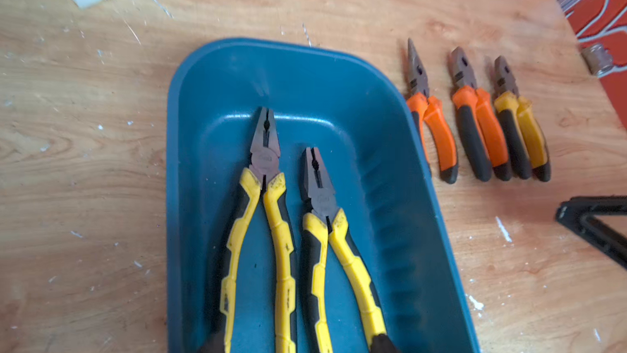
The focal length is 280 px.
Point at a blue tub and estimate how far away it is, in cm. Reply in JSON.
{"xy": [340, 108], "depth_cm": 24.1}
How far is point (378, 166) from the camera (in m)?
0.228
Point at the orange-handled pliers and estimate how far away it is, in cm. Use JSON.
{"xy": [422, 104], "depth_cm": 28.5}
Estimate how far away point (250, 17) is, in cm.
27.1
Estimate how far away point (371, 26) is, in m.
0.328
